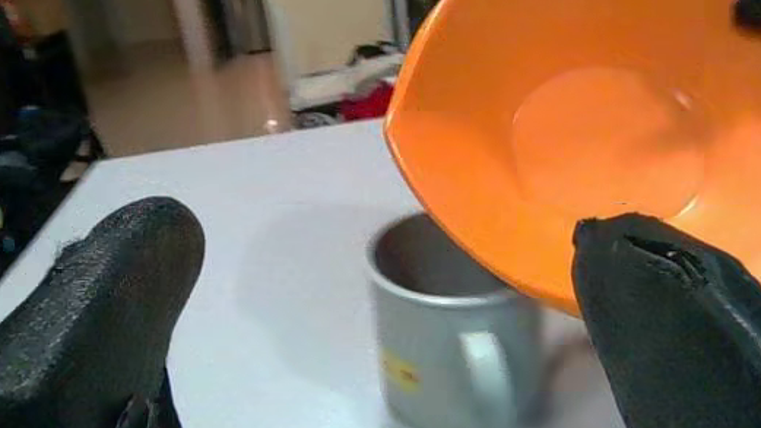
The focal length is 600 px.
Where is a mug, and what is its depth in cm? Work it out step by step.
Location: (450, 329)
Edges: (377, 335), (545, 316)
Span in pixels = sqrt((545 - 377)^2 + (335 - 316)^2) = 169 px
Actual span: about 7.6 cm
Depth = focal length * actual span / span in pixels = 600 * 7.6 / 169 = 27.0 cm
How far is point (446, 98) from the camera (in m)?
0.26
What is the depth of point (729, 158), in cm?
24.9
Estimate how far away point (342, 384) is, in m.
0.32
